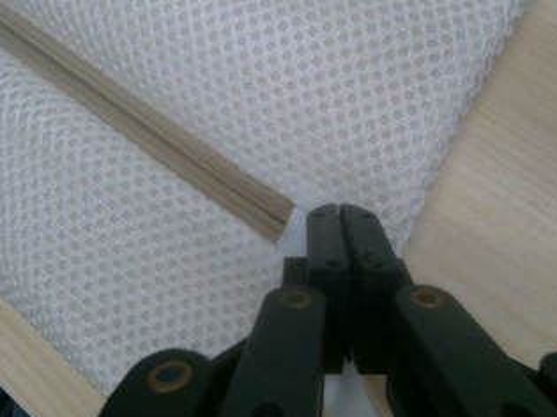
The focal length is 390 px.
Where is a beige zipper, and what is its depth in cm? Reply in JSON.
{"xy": [248, 198], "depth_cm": 10.2}
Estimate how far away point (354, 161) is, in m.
0.098
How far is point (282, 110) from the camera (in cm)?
10.3
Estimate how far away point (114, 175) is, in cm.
10.7
